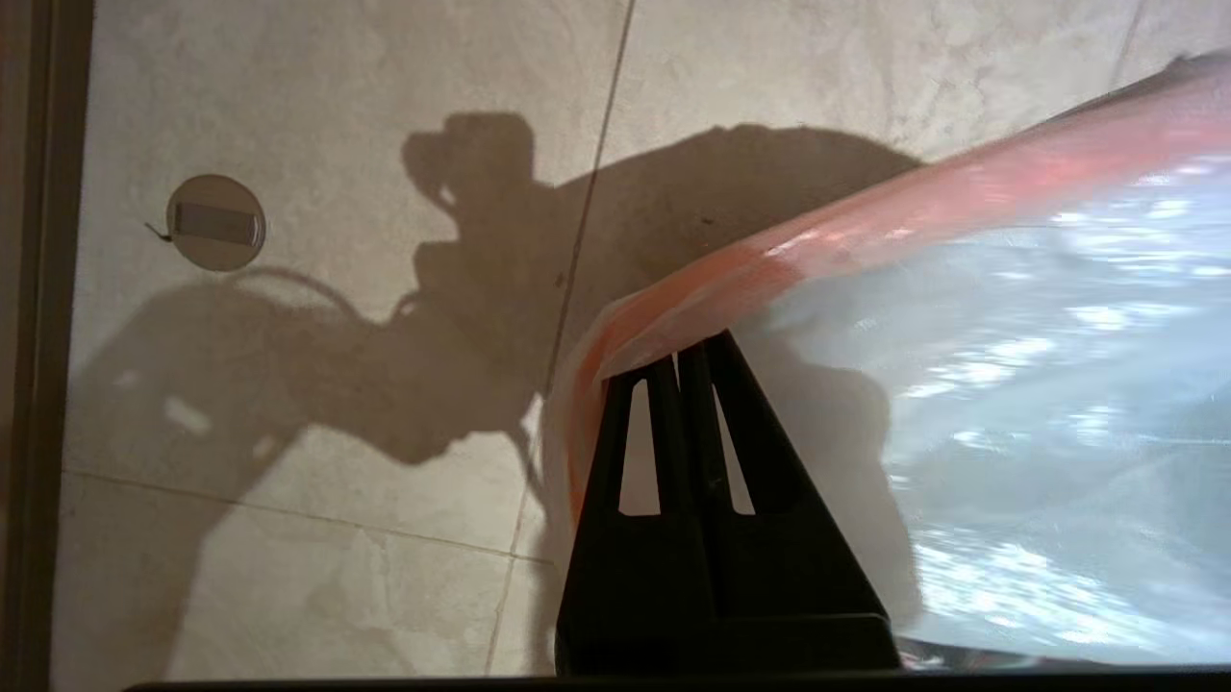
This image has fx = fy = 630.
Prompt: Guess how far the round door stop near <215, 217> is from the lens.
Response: Around 39.5 cm.

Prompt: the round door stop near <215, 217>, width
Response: That'd be about 6.3 cm.

